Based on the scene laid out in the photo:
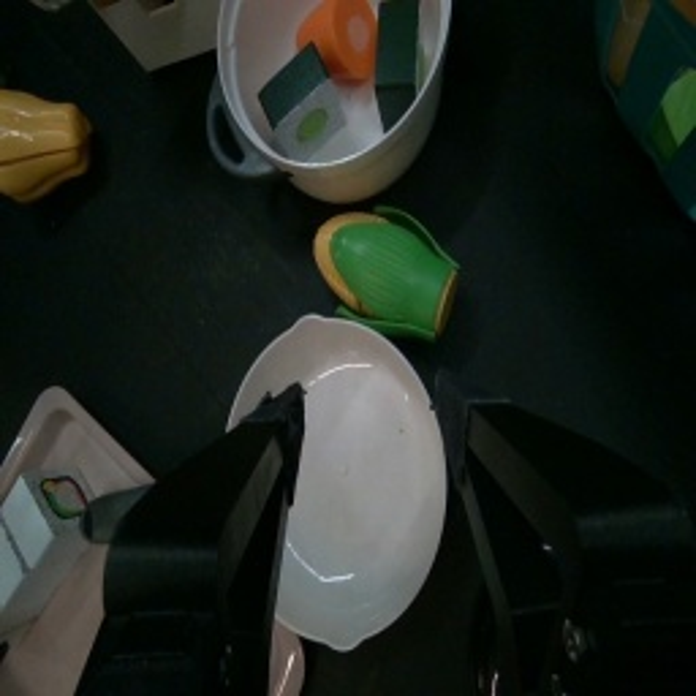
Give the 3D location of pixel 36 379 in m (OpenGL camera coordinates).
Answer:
(-0.207, -0.015, -0.281)

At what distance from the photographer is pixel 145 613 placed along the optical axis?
0.07 metres

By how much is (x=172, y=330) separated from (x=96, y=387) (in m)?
0.06

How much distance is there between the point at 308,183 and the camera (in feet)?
0.69

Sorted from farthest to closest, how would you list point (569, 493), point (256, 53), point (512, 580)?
point (256, 53) > point (512, 580) > point (569, 493)

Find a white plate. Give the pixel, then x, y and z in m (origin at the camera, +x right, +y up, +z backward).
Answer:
(360, 493), at (0.006, -0.055, -0.216)

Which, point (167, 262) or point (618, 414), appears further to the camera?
point (167, 262)

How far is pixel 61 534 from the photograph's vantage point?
0.23 meters

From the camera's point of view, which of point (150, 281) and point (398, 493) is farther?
point (150, 281)

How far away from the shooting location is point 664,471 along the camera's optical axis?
0.19 m

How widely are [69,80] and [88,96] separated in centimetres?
2.3

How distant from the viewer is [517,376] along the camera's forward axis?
0.21 m

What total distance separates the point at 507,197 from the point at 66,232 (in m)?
0.28

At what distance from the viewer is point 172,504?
0.08 metres

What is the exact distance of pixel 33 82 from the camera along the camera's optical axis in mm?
315

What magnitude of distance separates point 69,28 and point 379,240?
0.28 metres

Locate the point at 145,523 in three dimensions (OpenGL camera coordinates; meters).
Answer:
(-0.036, -0.023, -0.075)

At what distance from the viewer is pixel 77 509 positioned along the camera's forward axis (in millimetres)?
243
